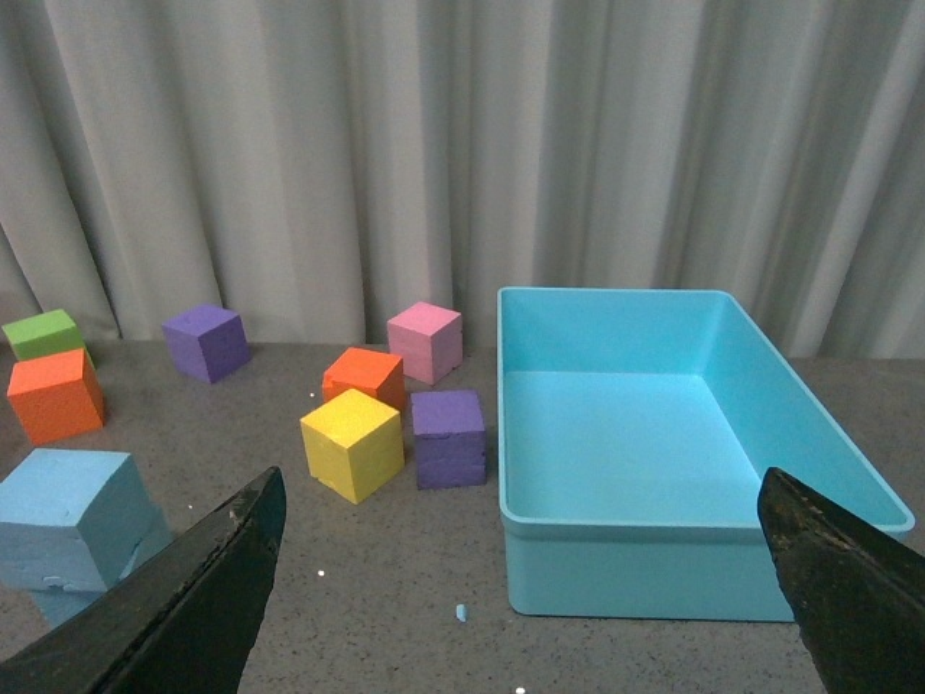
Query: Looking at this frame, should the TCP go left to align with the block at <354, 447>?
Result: yes
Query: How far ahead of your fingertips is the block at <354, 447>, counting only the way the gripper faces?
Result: 275 mm
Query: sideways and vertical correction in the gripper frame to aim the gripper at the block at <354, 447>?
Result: left by 93 mm, down by 217 mm
